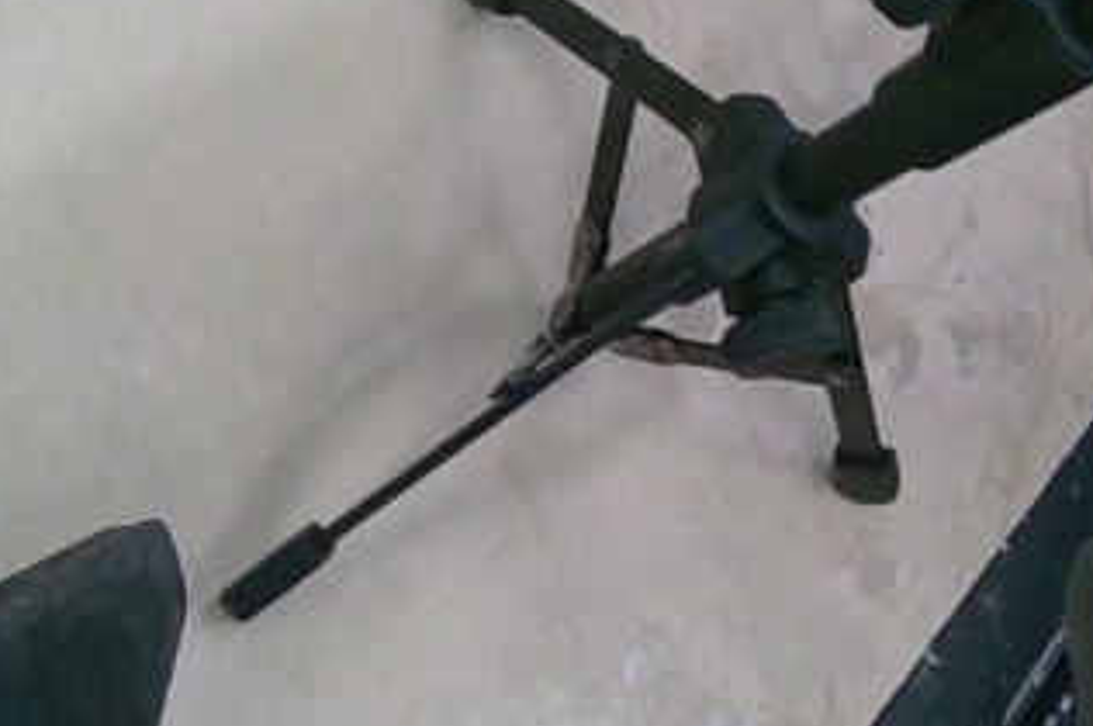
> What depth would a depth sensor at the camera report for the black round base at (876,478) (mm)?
373 millimeters.
